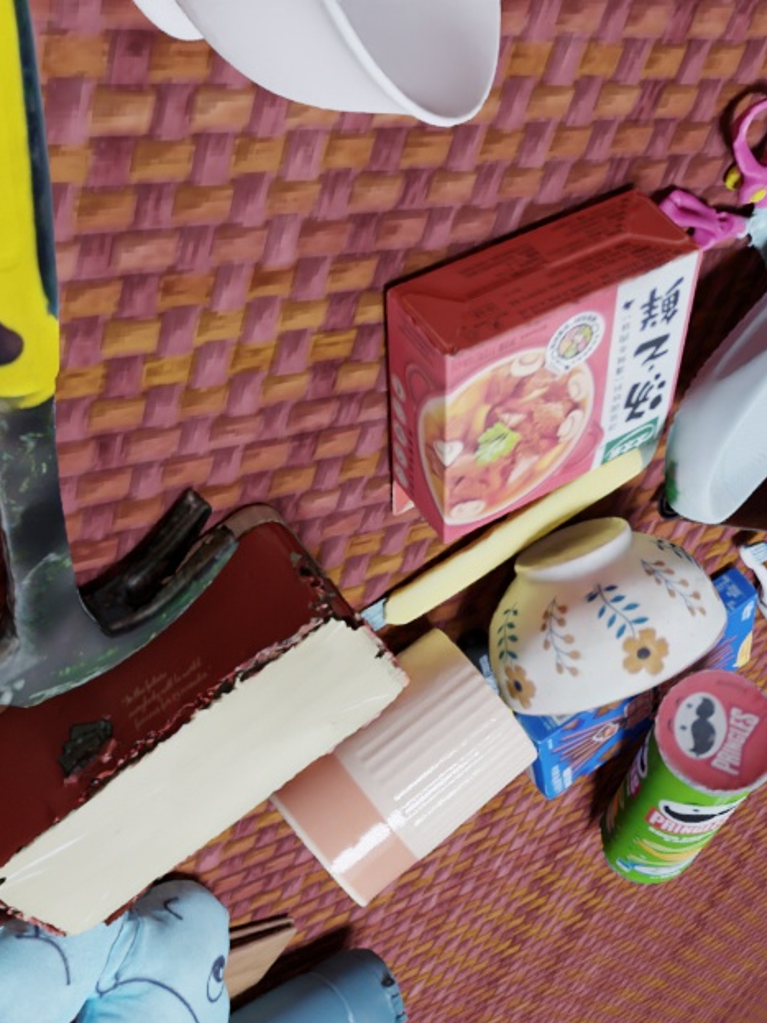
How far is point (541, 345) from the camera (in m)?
0.563
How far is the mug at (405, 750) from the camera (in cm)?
68.5
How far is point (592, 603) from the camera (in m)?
0.669
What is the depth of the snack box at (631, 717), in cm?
87.9
